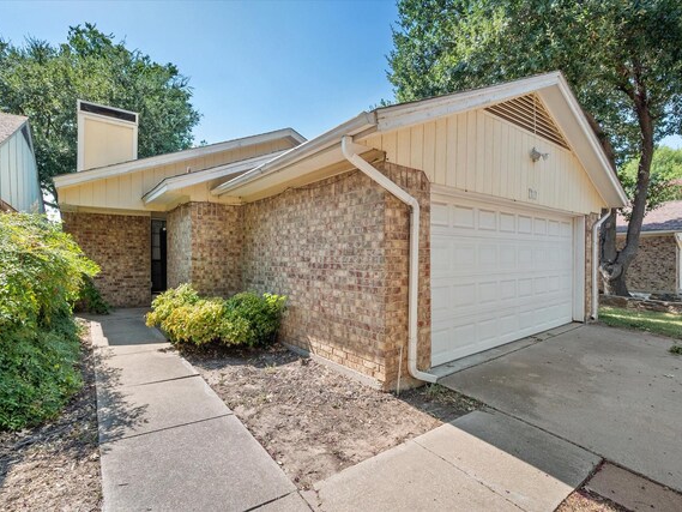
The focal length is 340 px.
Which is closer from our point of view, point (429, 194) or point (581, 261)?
point (429, 194)

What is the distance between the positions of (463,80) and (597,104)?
465cm

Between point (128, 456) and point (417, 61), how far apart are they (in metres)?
14.9

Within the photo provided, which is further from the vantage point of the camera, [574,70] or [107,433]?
[574,70]

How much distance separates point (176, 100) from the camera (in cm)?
1963

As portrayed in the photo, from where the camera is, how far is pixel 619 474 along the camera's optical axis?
2.61m

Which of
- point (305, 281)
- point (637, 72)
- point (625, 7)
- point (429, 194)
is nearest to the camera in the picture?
point (429, 194)

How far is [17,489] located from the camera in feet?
7.35

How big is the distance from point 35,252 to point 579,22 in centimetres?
1182

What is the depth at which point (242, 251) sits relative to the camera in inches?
283

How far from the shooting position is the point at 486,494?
2.34 meters

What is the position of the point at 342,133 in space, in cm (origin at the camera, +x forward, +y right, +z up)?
(343, 1, 123)

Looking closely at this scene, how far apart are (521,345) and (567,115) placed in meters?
4.40

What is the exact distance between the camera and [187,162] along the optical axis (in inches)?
360

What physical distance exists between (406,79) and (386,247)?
12216mm

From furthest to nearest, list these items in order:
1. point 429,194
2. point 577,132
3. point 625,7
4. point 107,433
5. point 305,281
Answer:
point 625,7 > point 577,132 > point 305,281 > point 429,194 > point 107,433

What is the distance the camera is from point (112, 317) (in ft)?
27.4

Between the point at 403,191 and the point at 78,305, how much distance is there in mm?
9160

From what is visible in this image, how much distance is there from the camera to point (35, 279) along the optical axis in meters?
3.63

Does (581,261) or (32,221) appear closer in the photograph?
(32,221)

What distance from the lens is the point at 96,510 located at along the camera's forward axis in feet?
6.85

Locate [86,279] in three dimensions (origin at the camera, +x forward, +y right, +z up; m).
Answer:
(8.95, -6.74, -0.63)

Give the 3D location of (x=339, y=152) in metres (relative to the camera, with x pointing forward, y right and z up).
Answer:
(3.85, -0.02, 1.17)
